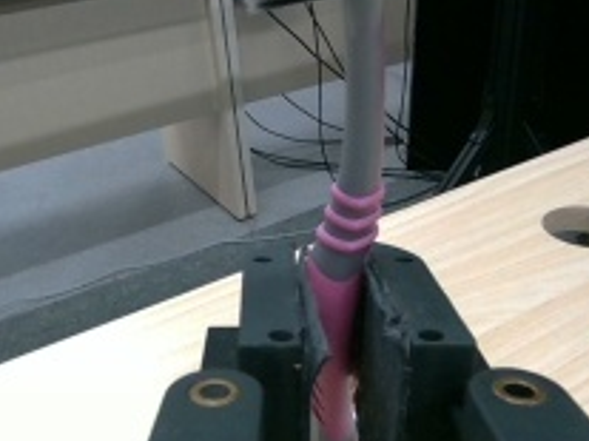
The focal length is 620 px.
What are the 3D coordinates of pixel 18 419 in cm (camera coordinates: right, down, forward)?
(-12.3, 8.9, 26.7)

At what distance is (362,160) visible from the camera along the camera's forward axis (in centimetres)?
8.9

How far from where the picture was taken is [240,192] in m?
1.659

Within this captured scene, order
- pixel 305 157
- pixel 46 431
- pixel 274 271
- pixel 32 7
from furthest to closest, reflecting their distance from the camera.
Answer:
1. pixel 305 157
2. pixel 32 7
3. pixel 46 431
4. pixel 274 271

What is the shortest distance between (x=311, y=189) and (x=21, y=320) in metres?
0.876

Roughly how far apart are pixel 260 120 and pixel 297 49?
18.54 inches

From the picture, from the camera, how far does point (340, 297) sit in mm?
95

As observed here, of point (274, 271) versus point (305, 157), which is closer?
point (274, 271)

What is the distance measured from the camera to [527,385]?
0.232 feet

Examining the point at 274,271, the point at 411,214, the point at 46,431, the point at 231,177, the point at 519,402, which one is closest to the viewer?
the point at 519,402

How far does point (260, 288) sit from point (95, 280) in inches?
59.27

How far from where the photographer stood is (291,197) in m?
1.806

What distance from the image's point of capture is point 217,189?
69.93 inches

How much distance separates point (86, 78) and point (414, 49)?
712mm

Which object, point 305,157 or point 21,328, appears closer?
point 21,328

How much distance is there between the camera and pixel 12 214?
1.864 m

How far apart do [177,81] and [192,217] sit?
43.0 centimetres

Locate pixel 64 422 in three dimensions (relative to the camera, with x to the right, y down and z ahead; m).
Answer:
(-0.101, 0.089, 0.263)

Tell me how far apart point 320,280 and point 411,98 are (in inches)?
53.96

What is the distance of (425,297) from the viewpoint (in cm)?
8.8

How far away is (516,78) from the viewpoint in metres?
1.310

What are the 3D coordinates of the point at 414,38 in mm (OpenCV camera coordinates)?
(253, -386, 1340)

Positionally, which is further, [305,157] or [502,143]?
[305,157]
